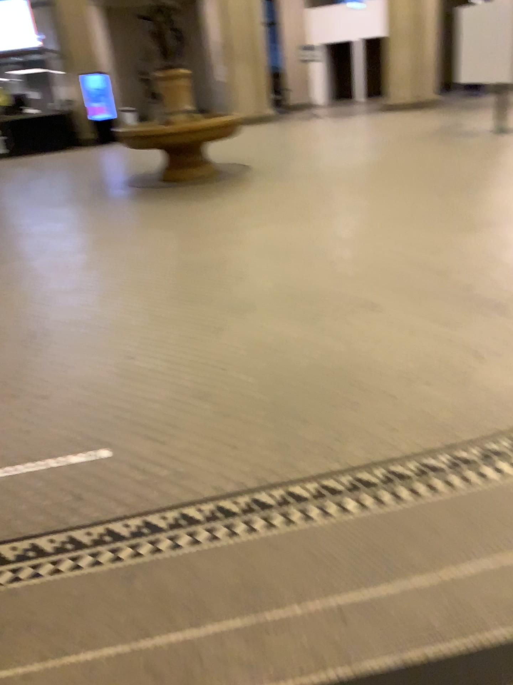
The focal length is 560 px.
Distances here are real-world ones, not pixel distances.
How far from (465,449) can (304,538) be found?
71 cm

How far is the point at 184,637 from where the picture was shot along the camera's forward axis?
4.89 ft

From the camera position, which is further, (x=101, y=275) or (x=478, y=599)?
(x=101, y=275)

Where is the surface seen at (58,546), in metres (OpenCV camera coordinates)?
(-0.64, 0.69, 1.84)

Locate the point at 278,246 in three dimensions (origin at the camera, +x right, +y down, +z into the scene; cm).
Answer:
(19, -74, 471)

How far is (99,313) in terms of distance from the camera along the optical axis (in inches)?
148

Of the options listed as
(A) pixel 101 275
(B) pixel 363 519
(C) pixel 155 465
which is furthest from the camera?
(A) pixel 101 275

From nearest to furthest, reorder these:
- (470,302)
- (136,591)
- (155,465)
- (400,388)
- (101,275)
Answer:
1. (136,591)
2. (155,465)
3. (400,388)
4. (470,302)
5. (101,275)

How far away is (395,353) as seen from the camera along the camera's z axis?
2.81 metres

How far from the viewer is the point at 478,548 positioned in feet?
5.45

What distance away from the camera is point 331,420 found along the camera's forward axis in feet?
7.69

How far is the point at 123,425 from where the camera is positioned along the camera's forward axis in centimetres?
247

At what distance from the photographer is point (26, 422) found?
2.56 m

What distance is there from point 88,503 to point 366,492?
38.8 inches

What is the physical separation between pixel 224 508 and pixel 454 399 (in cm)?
112

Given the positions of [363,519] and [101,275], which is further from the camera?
[101,275]

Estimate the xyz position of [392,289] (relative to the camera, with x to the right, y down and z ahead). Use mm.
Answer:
(877, -293, 3588)

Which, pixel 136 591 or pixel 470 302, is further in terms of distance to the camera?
pixel 470 302

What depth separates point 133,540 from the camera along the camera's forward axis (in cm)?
182

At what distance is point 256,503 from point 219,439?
0.44 m

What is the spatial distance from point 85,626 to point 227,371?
1.44 m

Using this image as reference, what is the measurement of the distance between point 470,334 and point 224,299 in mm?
1555

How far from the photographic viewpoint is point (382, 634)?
4.69 ft
